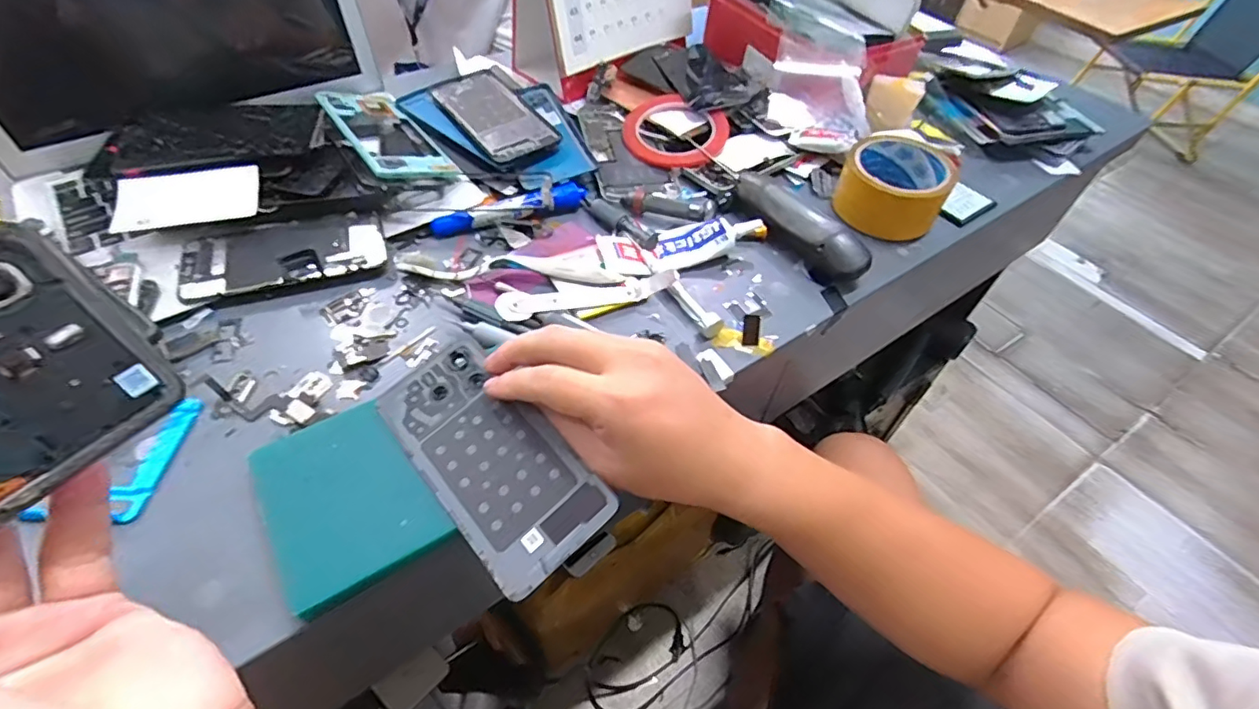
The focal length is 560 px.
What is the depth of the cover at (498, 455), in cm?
32.7
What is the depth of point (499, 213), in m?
0.475
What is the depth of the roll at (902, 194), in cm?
52.0
